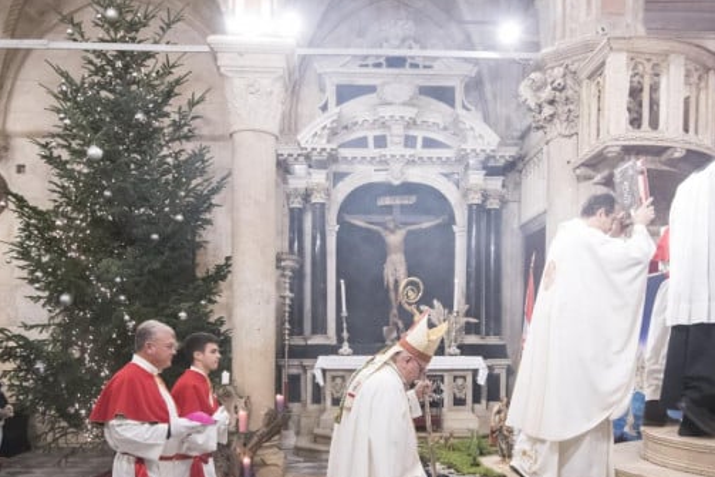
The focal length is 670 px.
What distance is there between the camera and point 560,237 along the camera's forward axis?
13.5ft

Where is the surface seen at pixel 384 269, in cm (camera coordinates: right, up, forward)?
(42, -55, 1123)

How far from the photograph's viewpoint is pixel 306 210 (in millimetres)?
11027

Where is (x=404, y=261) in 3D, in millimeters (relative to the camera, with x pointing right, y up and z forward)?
(748, -405, 11189)

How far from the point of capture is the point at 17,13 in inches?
440

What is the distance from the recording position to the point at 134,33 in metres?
7.89

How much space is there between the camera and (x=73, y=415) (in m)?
7.05

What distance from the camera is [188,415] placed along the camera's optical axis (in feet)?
12.4

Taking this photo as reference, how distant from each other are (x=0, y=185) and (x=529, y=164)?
28.8 ft

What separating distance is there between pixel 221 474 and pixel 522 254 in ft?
21.3

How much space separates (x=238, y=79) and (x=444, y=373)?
4.85 meters

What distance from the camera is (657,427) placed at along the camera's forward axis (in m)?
4.64

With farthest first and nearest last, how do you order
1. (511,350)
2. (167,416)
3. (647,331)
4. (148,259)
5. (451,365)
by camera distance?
(511,350) > (451,365) > (148,259) > (647,331) > (167,416)

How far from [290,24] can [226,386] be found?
13.6 ft

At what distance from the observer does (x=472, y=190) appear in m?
11.1

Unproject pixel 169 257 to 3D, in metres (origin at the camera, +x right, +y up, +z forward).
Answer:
(-2.20, -0.23, 7.66)

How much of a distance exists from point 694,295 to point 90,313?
589cm

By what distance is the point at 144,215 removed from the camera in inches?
297

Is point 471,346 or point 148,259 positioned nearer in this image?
point 148,259

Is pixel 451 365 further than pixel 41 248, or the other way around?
pixel 451 365

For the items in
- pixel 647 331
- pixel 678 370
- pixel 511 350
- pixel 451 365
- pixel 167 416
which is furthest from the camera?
pixel 511 350

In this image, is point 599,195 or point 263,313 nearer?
point 599,195

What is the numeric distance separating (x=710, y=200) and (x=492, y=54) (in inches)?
155
